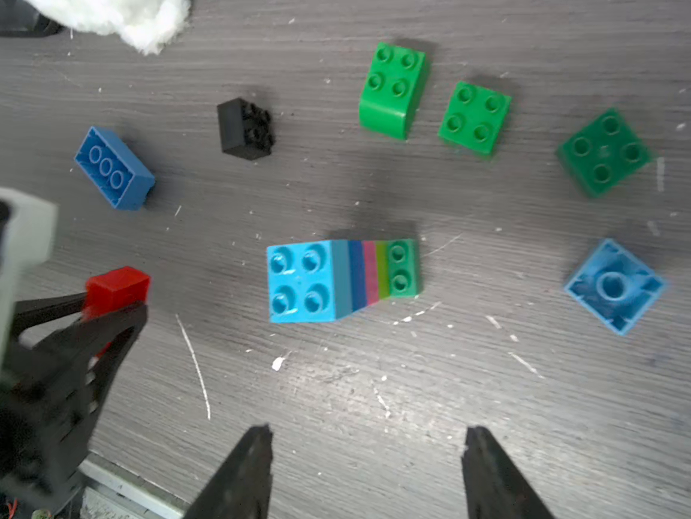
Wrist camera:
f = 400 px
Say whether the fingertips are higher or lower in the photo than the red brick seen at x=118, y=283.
Lower

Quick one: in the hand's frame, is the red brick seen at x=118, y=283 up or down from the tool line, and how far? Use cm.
Down: 6.3 cm

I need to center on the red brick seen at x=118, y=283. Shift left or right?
Left

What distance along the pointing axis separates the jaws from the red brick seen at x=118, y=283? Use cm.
14.8 cm

